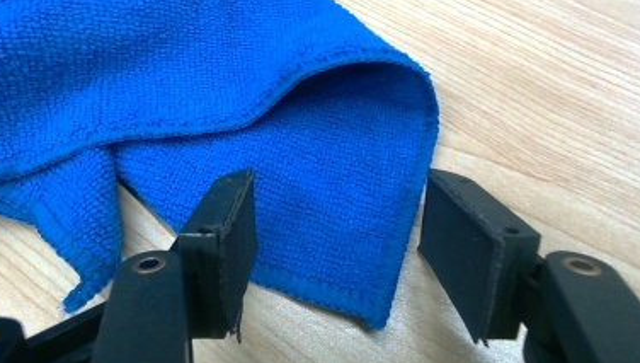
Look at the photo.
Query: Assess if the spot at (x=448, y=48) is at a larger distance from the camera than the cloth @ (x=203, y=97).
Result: Yes
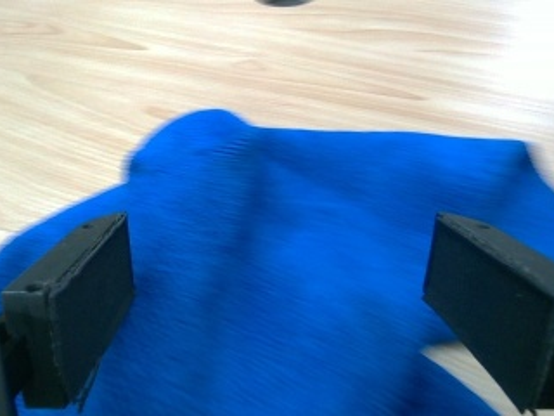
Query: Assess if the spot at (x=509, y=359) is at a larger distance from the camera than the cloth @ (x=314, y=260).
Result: No
